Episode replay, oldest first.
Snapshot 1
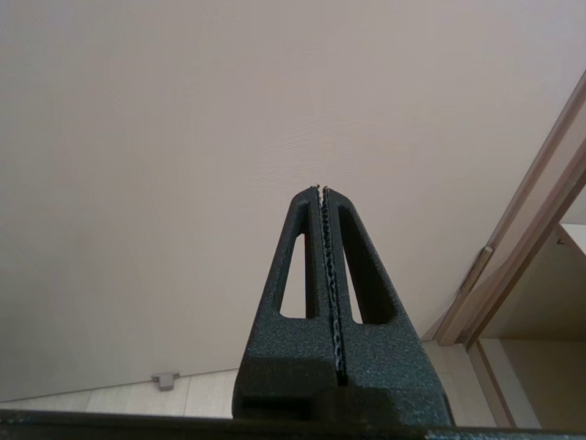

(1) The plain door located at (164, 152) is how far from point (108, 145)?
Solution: 0.05 m
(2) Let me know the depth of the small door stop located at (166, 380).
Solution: 0.71 m
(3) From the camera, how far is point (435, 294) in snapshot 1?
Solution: 0.73 m
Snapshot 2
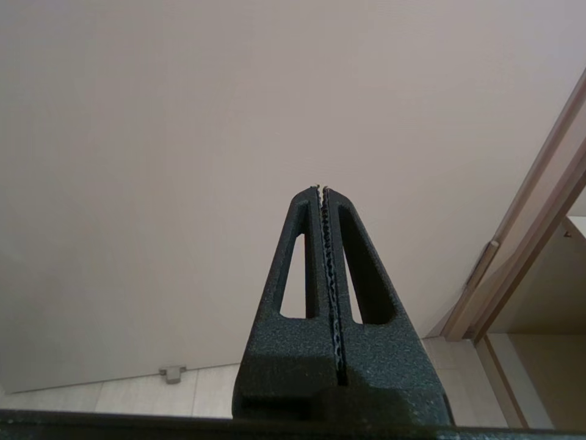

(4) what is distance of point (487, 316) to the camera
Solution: 0.80 m
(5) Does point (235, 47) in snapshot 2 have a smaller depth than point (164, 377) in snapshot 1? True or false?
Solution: true
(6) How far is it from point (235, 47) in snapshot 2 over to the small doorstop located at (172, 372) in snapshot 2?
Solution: 0.58 m
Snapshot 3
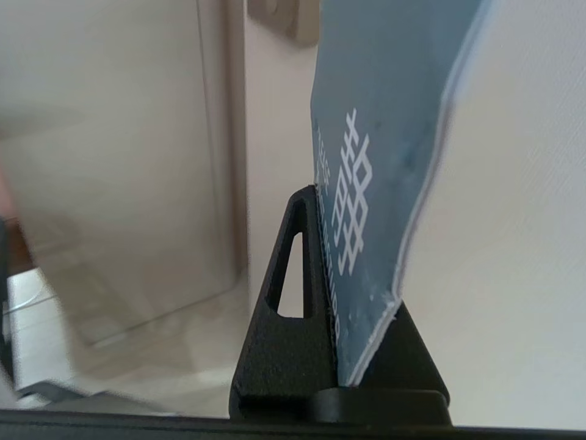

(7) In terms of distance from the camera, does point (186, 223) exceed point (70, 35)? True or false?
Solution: true
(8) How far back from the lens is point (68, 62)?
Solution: 0.56 m
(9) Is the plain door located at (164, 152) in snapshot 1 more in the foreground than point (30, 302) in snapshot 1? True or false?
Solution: true
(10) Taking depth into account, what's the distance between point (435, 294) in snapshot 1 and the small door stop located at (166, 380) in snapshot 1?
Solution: 0.52 m
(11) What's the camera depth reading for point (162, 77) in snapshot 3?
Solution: 0.63 m
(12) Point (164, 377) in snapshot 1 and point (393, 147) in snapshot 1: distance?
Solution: 0.57 m
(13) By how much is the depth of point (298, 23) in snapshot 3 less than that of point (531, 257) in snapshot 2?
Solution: 0.38 m
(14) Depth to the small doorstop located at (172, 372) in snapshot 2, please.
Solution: 0.71 m
